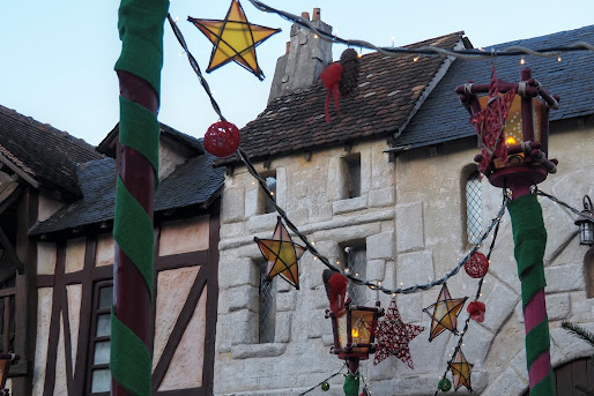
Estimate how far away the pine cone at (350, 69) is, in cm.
596.5
